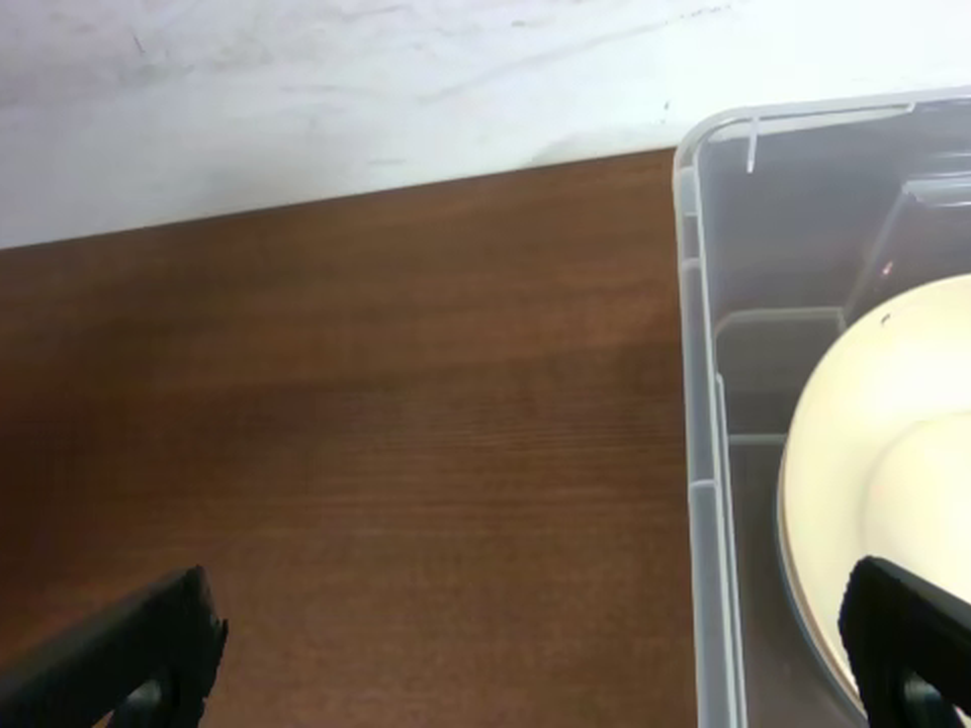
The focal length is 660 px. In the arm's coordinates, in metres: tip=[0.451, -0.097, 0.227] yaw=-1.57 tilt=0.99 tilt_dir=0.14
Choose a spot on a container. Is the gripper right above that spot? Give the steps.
Container: pixel (862, 199)
Going straight down, the gripper lands at: (636, 695)
Gap right in the image: about 0.114 m
Gap up in the image: about 0.186 m
Image right, in the arm's axes = (cos(yaw), sin(yaw)) = (cos(-1.57), sin(-1.57)) = (0.001, -1.000)
Image up, in the arm's axes = (-sin(yaw), cos(yaw)) = (1.000, 0.001)
Move = gap right * image right + gap up * image up = 0.114 * (0.001, -1.000) + 0.186 * (1.000, 0.001) = (0.186, -0.114) m
New position = tip + move = (0.451, -0.097) + (0.186, -0.114) = (0.637, -0.211) m
Distance to move = sqrt(0.186^2 + (-0.114)^2) = 0.218 m
Lined up (within 0.02 m)? 0.218 >= 0.02, so no
